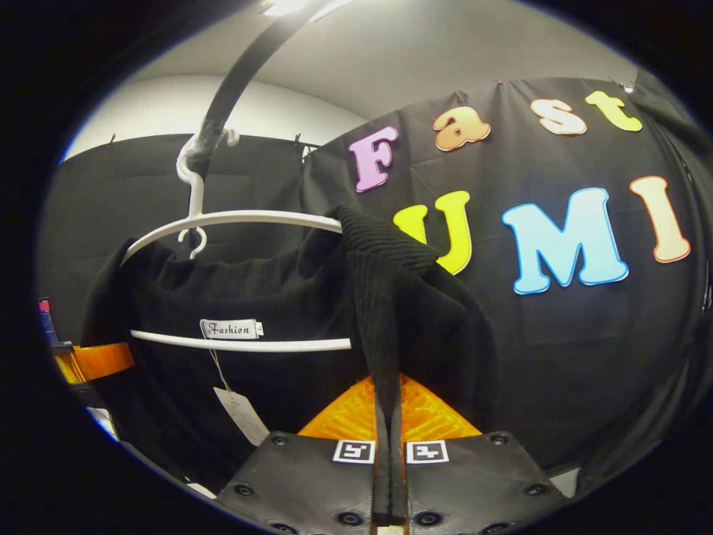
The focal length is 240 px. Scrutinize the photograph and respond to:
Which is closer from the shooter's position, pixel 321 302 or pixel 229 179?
pixel 321 302

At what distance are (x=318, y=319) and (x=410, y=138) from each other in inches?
40.60

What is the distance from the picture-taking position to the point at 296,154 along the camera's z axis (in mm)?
1313

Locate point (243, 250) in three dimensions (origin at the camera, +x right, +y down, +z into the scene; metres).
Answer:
(-0.611, -0.103, 1.180)

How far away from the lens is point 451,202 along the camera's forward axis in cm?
73.4

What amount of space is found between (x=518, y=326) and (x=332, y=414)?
0.64 metres

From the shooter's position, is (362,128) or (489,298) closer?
(489,298)

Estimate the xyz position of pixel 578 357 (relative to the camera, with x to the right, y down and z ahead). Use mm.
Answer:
(566, 268, 369)

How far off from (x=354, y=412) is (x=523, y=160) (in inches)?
32.99

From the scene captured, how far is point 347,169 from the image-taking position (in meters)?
1.13

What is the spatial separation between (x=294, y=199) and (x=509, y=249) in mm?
1127

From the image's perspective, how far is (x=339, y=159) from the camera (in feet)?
3.82

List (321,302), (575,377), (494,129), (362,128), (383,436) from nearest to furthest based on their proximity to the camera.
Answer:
1. (383,436)
2. (321,302)
3. (575,377)
4. (494,129)
5. (362,128)

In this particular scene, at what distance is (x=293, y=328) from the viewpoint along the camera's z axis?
153mm

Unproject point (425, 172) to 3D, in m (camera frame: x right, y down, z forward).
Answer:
(0.254, -0.422, 0.822)

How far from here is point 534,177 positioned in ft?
1.71

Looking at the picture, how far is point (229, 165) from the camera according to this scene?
1.26 meters

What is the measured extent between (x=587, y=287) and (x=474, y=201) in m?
0.47

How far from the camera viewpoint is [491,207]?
62.9 cm

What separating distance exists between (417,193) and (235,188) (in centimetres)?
109.8

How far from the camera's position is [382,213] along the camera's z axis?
946 millimetres

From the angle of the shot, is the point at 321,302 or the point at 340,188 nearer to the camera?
the point at 321,302

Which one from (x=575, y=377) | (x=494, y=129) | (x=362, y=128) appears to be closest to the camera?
(x=575, y=377)
